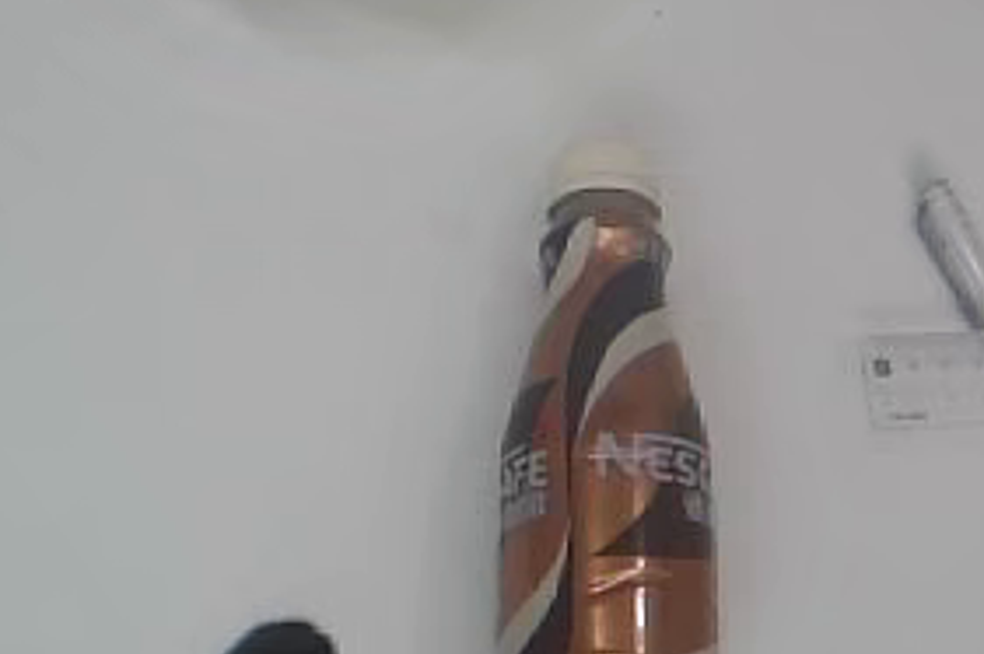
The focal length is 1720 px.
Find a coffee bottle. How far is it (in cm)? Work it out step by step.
Pixel: (614, 505)
Opposite edges: (502, 456), (709, 456)
Apparent span = 709 - 502 = 207 px
Actual span ~ 5.4 cm
Depth = focal length * actual span / apparent span = 1720 * 5.4 / 207 = 44.9 cm
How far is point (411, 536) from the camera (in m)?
0.478
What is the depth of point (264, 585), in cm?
46.7
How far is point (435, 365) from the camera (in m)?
0.498
